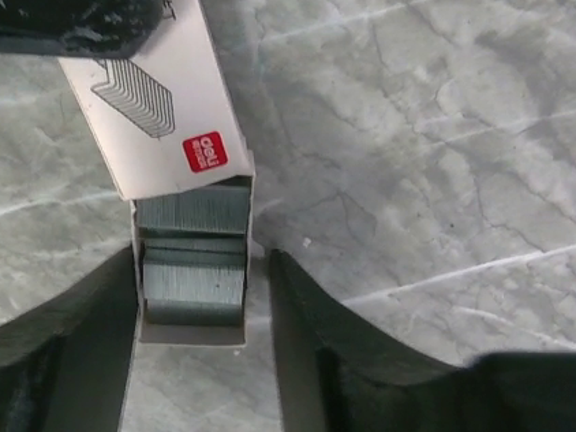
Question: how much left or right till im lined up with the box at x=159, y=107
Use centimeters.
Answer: left: 0.8

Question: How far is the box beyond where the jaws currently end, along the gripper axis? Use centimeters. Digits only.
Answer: 0.5

